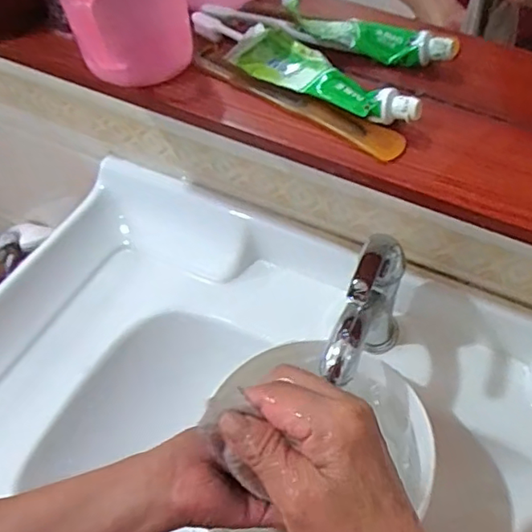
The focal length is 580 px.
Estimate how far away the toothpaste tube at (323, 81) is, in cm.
44.4
